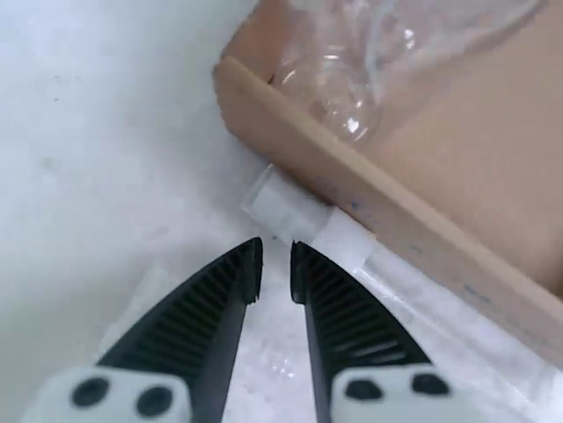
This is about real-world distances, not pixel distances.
Between the spot at [255, 131] and the spot at [338, 218], the distance is 0.050 m.
Comparing how far the spot at [349, 227] and the spot at [350, 301] are from the camera, the nearer is the spot at [350, 301].
From where the picture was taken, the spot at [338, 218] is about 0.167 m away.
